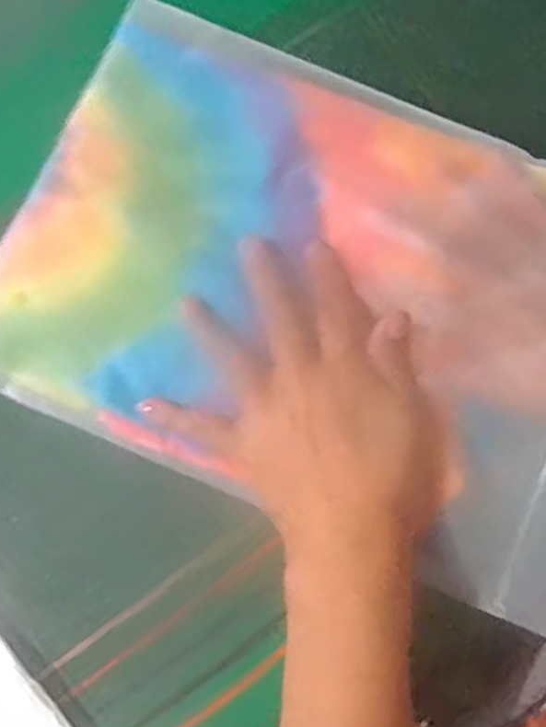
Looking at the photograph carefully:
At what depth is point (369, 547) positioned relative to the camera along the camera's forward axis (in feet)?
0.992

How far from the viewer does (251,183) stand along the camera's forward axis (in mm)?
380

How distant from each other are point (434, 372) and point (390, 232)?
81mm

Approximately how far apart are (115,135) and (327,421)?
198 millimetres

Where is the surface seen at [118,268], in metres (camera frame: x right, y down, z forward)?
(-0.081, -0.051, 0.381)

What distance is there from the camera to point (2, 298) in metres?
0.388

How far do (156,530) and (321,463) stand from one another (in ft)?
0.508

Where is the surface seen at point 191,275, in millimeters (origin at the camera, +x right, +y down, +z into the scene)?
(-42, -46, 372)

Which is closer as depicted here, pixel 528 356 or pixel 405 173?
pixel 528 356

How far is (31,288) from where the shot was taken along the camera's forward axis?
386 millimetres

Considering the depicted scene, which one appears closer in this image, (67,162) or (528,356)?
(528,356)

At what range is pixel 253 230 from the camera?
1.226 ft

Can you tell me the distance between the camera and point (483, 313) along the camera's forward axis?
0.344m

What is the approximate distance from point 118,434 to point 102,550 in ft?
0.272

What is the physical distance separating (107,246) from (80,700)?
0.233m

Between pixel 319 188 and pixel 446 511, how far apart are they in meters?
0.182

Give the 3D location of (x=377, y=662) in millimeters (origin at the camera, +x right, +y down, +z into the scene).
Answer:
(42, 120, 279)

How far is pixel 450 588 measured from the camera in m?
0.334

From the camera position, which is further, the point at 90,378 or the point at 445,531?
the point at 90,378

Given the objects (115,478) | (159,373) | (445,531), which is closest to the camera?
(445,531)

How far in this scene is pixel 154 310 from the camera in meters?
0.375

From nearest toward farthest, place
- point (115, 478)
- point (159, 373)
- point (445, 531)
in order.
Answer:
point (445, 531) → point (159, 373) → point (115, 478)

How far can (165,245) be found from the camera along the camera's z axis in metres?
0.378
